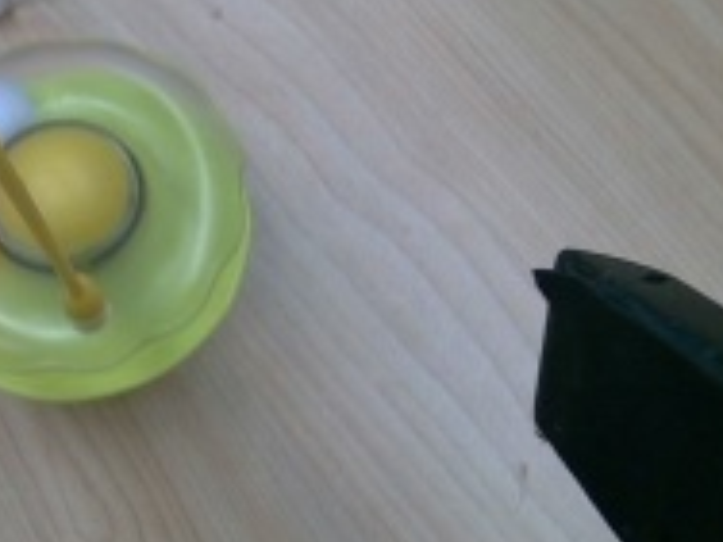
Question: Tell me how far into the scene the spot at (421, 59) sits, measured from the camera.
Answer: I'd estimate 27.9 centimeters.

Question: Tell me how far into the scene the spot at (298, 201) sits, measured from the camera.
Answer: I'd estimate 25.4 centimeters.

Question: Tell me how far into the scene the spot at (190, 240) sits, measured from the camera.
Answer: I'd estimate 18.4 centimeters.

